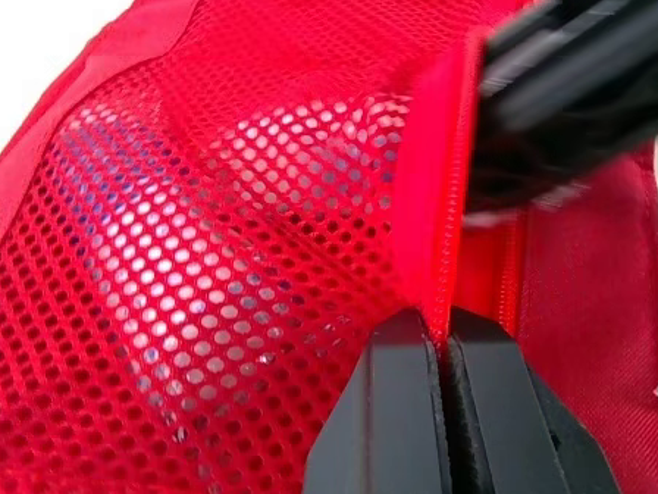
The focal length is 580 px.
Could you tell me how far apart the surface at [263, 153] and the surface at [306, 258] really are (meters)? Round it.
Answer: 0.03 meters
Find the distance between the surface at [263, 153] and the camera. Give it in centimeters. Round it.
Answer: 15 centimeters
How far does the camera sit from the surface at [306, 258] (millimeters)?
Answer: 126 millimeters
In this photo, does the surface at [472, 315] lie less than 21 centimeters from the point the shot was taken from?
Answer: yes
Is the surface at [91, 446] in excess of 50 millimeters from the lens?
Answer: yes
